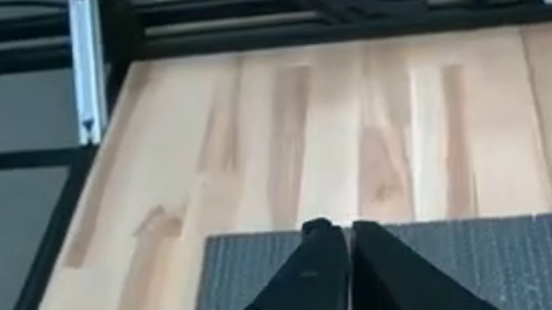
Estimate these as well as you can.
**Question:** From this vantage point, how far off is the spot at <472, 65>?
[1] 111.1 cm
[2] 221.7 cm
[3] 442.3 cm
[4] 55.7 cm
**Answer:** 4

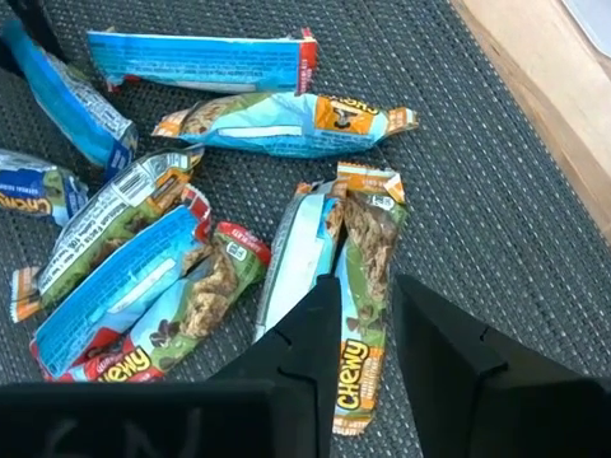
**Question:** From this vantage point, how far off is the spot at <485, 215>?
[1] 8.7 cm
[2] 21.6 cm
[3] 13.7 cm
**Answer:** 2

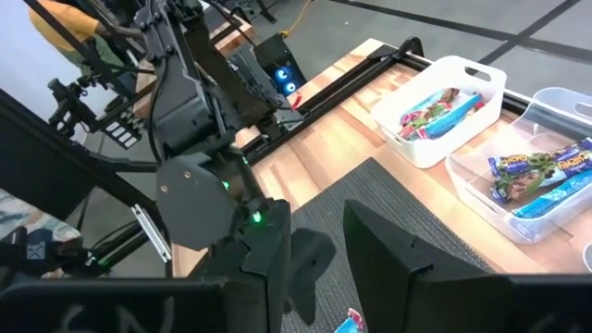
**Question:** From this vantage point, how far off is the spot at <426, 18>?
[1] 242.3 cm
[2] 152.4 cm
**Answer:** 1

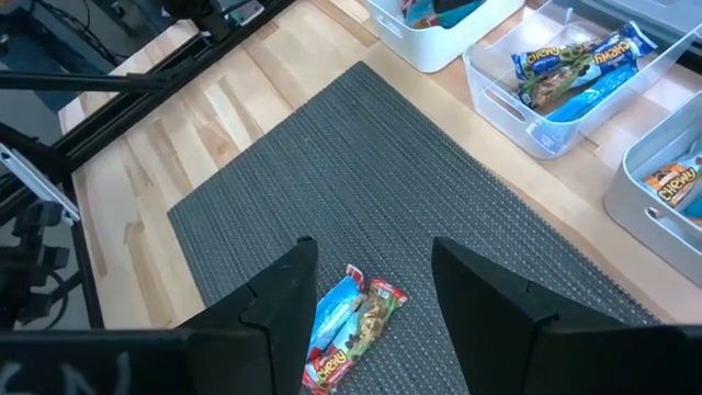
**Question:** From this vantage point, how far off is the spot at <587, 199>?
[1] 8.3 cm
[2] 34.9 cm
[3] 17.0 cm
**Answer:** 2

